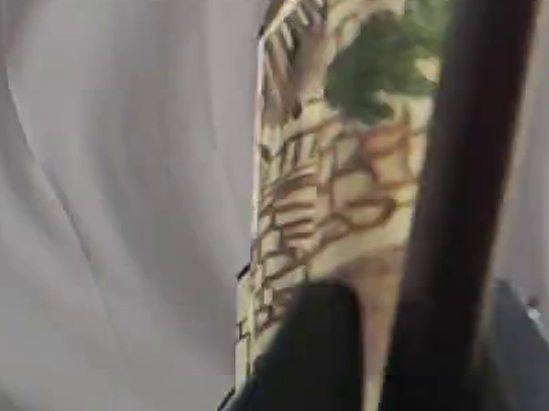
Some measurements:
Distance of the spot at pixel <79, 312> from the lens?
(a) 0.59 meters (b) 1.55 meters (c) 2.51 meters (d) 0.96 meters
b
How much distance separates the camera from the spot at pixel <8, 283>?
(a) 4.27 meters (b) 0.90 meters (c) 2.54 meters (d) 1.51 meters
d
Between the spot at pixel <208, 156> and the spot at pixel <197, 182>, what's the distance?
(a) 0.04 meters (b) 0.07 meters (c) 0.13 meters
a
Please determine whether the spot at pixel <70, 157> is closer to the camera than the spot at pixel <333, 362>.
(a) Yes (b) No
b
